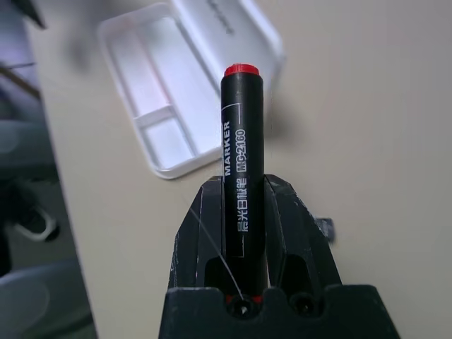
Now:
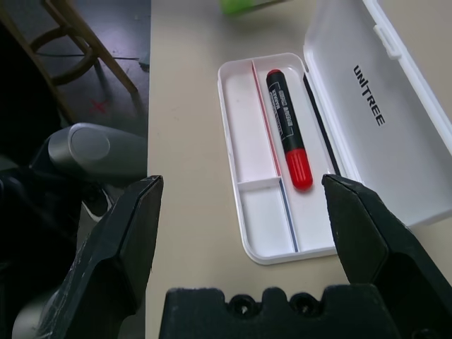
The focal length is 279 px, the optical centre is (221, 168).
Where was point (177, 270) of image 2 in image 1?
[97, 206]
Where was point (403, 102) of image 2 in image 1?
[235, 6]
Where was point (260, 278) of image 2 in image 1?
[171, 191]
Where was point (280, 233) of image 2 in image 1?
[180, 150]
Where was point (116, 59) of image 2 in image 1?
[13, 69]
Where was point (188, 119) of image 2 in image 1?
[79, 80]
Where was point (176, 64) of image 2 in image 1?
[57, 34]
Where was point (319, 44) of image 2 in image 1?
out of view
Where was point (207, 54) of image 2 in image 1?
[86, 19]
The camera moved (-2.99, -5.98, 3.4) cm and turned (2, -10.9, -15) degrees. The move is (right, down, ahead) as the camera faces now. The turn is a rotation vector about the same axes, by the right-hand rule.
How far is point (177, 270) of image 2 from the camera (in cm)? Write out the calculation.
Same point in image 1: (97, 206)
Lens distortion: small
Without the rotation = (97, 206) rotated by (-2, 10.9, 15) degrees = (149, 188)
Shift in y = 188 - 270 = -82 px
Pixels from centre = 188 - 168 = 20 px
Depth = (focal length * move down - pixels from centre * move ahead) / shift = (279 * (-5.98) - 20 * 3.4) / (-82) = (-1668.42 - 68) / (-82) = -1736.42 / (-82) = 21.2 cm
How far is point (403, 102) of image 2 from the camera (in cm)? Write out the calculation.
Same point in image 1: (235, 6)
Lens distortion: small
Without the rotation = (235, 6) rotated by (-2, 10.9, 15) degrees = (330, 28)
Shift in y = 28 - 102 = -74 px
Pixels from centre = 28 - 168 = -140 px
Depth = (focal length * move down - pixels from centre * move ahead) / shift = (279 * (-5.98) - (-140) * 3.4) / (-74) = (-1668.42 - (-476)) / (-74) = -1192.42 / (-74) = 16.1 cm
